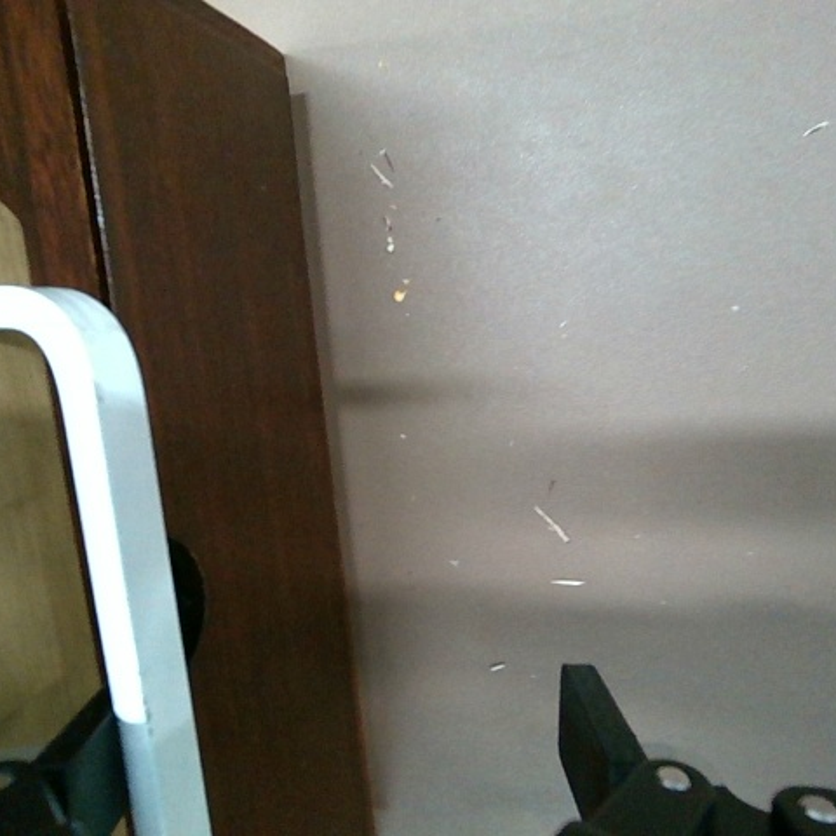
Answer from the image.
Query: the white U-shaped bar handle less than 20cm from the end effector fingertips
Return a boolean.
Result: true
